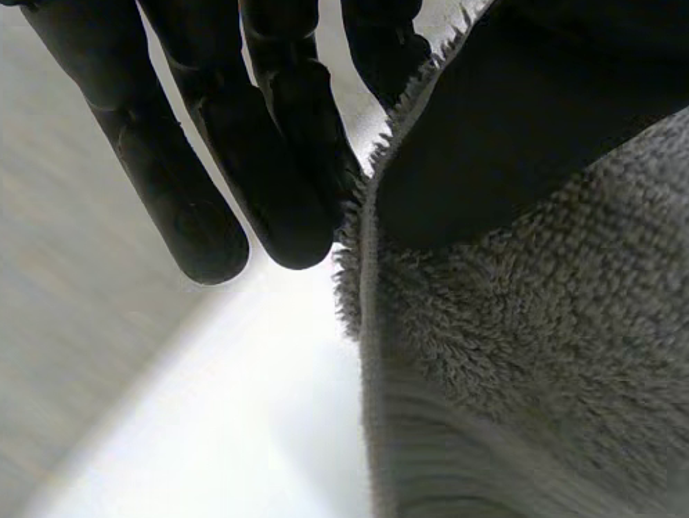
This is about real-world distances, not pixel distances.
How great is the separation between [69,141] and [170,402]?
26.0 centimetres

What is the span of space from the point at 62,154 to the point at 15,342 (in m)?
0.184

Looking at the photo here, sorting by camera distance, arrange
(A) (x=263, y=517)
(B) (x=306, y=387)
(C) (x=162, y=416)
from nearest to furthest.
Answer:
(A) (x=263, y=517), (B) (x=306, y=387), (C) (x=162, y=416)

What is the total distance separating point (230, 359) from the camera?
497mm

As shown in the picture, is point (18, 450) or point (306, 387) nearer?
point (306, 387)

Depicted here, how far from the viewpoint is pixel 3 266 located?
50.1cm

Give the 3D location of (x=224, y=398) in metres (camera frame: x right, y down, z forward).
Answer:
(-0.101, 0.118, 0.460)

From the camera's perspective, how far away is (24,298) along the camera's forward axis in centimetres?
51.4

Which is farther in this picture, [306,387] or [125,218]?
[125,218]

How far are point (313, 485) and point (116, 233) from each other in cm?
33.8

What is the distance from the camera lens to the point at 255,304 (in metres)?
0.534

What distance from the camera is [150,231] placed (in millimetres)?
562

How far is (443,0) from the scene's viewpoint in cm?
69.1

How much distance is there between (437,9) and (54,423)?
2.132 feet

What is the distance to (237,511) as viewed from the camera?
1.197ft

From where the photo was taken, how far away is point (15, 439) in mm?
534

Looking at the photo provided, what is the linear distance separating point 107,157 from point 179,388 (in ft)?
0.763

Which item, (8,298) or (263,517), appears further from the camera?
(8,298)

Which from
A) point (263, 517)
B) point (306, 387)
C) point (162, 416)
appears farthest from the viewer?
point (162, 416)

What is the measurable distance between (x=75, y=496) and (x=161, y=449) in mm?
118

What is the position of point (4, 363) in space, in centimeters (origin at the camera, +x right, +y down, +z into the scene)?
(-32.2, 9.9, 51.6)

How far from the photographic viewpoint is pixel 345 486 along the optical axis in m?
0.321

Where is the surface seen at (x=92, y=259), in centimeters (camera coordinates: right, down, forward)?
(-24.8, 0.1, 53.8)
